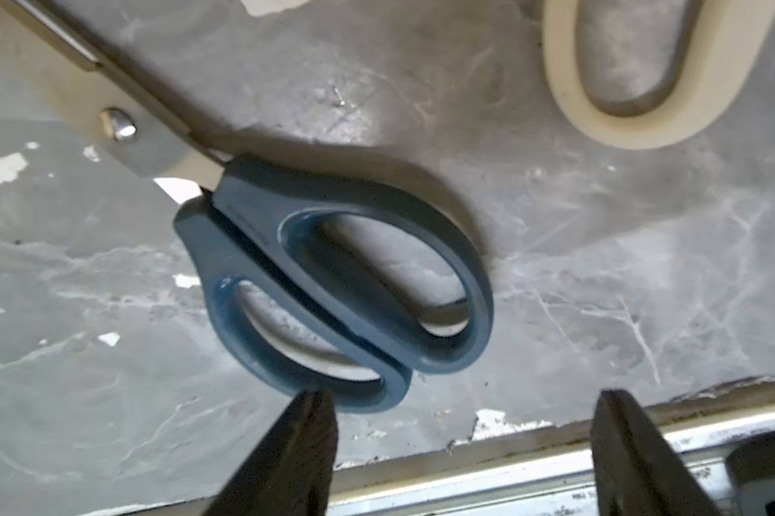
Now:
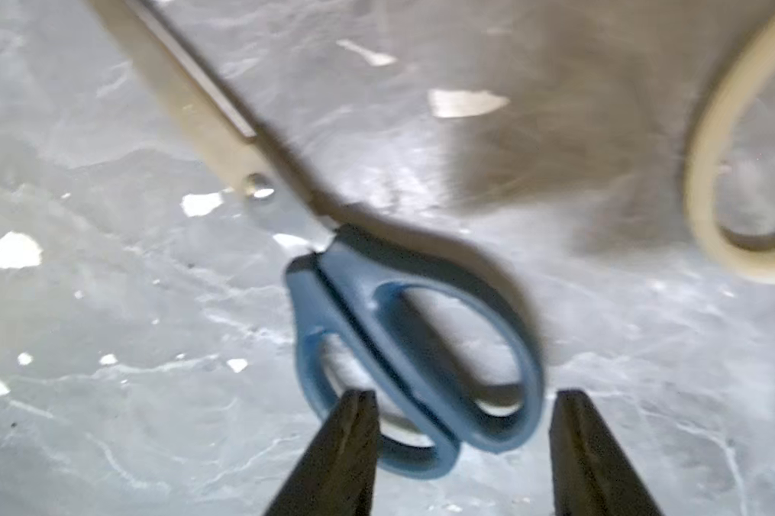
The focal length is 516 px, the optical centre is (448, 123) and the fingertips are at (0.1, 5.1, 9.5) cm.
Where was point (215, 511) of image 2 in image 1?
[138, 486]
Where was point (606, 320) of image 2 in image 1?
[491, 218]
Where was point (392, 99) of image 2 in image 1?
[190, 3]
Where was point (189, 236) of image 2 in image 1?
[3, 208]
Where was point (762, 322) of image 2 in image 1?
[649, 192]
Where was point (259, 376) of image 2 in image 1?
[139, 346]
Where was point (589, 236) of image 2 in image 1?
[454, 130]
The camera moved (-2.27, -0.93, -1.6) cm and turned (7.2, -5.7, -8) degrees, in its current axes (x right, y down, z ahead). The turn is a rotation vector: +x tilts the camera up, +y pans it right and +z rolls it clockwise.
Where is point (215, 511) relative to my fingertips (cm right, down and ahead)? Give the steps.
Same point in image 1: (138, 486)
Lens distortion: small
Without the rotation = (138, 486) rotated by (-7.2, 5.7, 8) degrees = (126, 519)
Disparity in x = 126 − 215 = -89 px
Pixels from centre = 126 − 448 = -322 px
Depth = (focal length × move right − pixels from centre × move ahead) / disparity = (516 × (-2.27) − (-322) × (-1.6)) / (-89) = (-1171.32 − 515.2) / (-89) = -1686.52 / (-89) = 18.9 cm
Right of the camera ≈ -8.6 cm
Down from the camera ≈ 13.3 cm
From the fingertips = (right, down, depth) − fingertips = (-8.6, 13.3, 18.9) − (0.1, 5.1, 9.5) = (-8.7, 8.2, 9.4) cm
Between the fingers? no
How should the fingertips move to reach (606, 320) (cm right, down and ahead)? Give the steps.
Same point in image 1: (491, 218)
Lens distortion: small
Without the rotation = (491, 218) rotated by (-7.2, 5.7, 8) degrees = (526, 298)
Disparity in x = 526 − 606 = -80 px
Pixels from centre = 526 − 448 = 78 px
Depth = (focal length × move right − pixels from centre × move ahead) / disparity = (516 × (-2.27) − 78 × (-1.6)) / (-80) = (-1171.32 − (-124.8)) / (-80) = -1046.52 / (-80) = 13.1 cm
Right of the camera ≈ 4.0 cm
Down from the camera ≈ 4.6 cm
From the fingertips = (right, down, depth) − fingertips = (4.0, 4.6, 13.1) − (0.1, 5.1, 9.5) = (3.9, -0.5, 3.6) cm
Between the fingers? no
